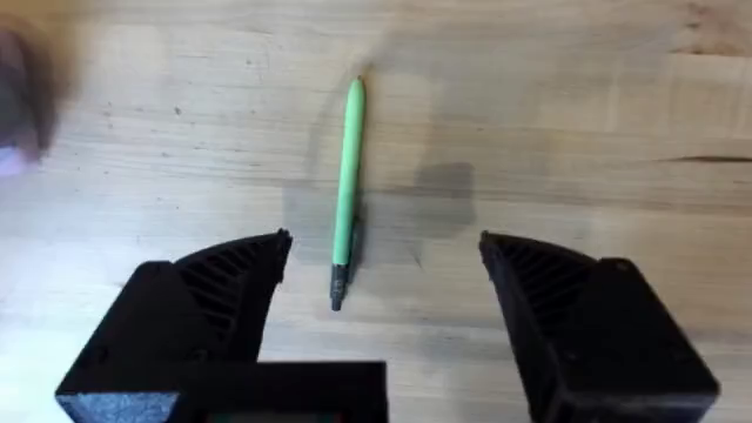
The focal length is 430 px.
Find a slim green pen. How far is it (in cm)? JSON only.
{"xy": [356, 94], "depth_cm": 25.1}
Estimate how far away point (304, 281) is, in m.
0.291
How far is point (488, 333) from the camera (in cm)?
29.8
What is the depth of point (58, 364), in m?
0.319
